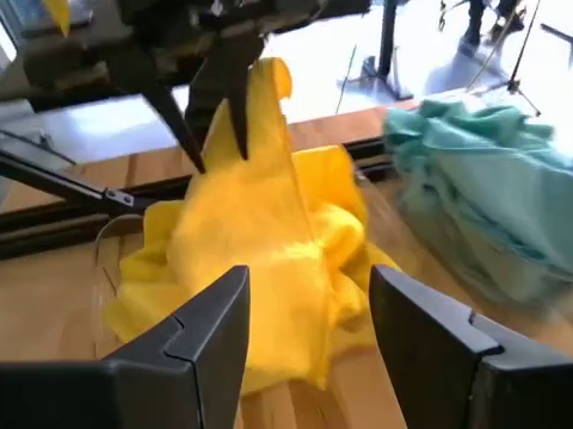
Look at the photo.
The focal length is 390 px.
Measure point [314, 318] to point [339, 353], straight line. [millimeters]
Around 124 millimeters
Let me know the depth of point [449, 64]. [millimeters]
Around 2600 millimeters
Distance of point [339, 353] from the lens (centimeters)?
Around 36.0 centimeters
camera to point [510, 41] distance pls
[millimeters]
Around 2765 millimeters
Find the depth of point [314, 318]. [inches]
Around 10.1 inches
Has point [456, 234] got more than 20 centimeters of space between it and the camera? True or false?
True
